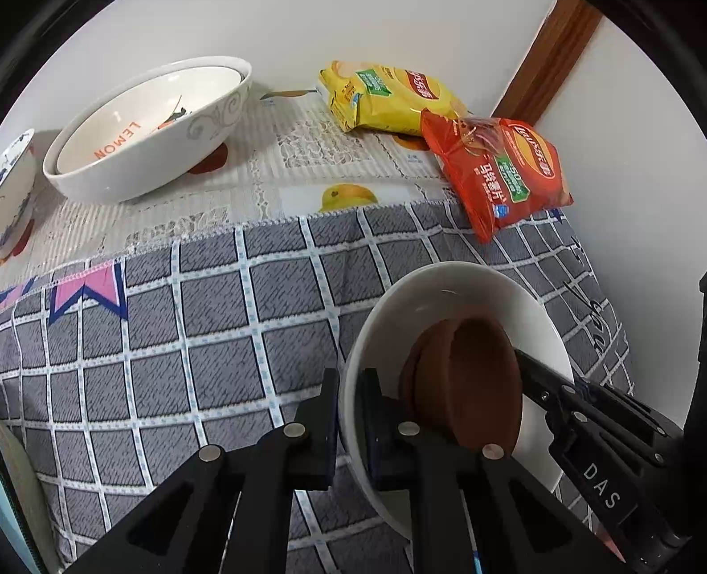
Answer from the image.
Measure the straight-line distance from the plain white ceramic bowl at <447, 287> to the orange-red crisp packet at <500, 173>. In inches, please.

5.2 inches

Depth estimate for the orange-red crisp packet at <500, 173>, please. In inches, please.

7.1 inches

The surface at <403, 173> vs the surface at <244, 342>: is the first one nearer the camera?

no

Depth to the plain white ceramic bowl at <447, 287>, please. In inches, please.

4.7 inches

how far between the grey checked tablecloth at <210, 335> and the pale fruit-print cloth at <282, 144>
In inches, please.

6.8 inches

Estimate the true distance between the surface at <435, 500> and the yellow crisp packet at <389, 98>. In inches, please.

11.0 inches

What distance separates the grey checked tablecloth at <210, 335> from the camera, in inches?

5.2 inches

